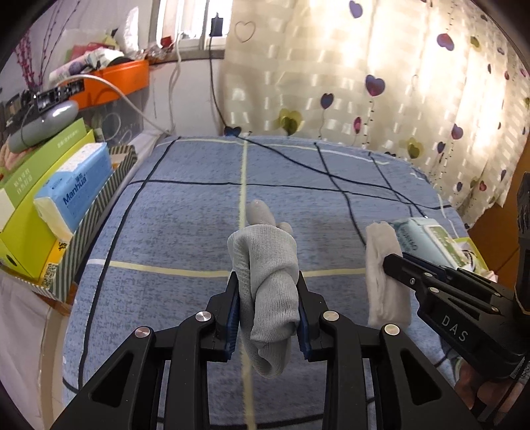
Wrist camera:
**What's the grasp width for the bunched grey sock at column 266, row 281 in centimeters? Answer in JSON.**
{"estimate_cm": 2.8}

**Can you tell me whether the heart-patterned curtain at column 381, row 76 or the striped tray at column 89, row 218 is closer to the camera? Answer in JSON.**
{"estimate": "striped tray"}

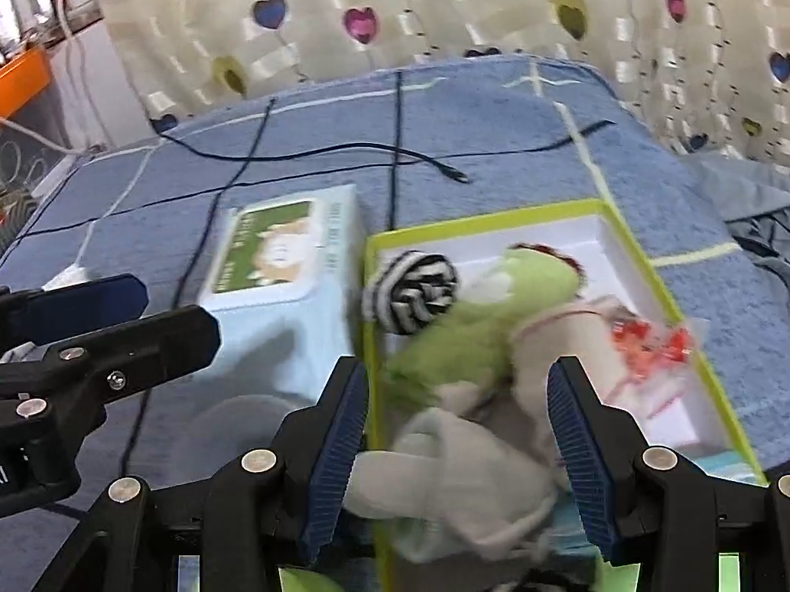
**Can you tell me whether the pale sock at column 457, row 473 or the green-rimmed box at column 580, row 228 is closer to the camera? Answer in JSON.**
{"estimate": "pale sock"}

